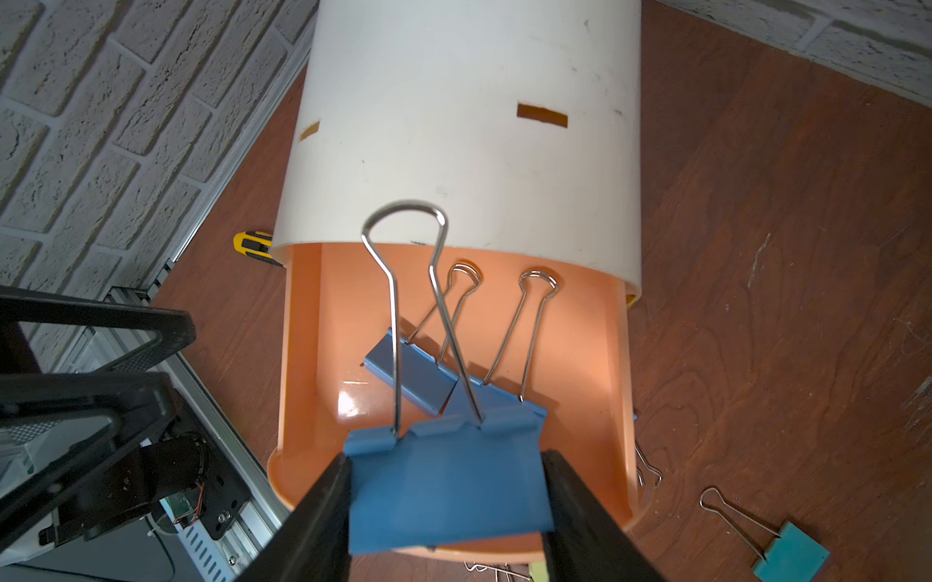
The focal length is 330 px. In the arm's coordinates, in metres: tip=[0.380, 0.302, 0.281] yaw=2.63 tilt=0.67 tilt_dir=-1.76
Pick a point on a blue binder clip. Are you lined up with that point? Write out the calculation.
Blue binder clip: at (419, 498)
Where the gripper would land if lowered straight down: (454, 472)
Gap right in the image: about -0.003 m
Gap up in the image: about 0.002 m
Image right, in the arm's axes = (cos(yaw), sin(yaw)) = (cos(2.63), sin(2.63)) = (-0.872, 0.490)
Image up, in the arm's axes = (-sin(yaw), cos(yaw)) = (-0.490, -0.872)
Move = gap right * image right + gap up * image up = -0.003 * (-0.872, 0.490) + 0.002 * (-0.490, -0.872) = (0.002, -0.003) m
Goal = tip + move = (0.380, 0.302) + (0.002, -0.003) = (0.382, 0.299) m
Distance to move = sqrt(0.002^2 + (-0.003)^2) = 0.004 m
Lined up (within 0.02 m)? 0.004 < 0.02, so yes
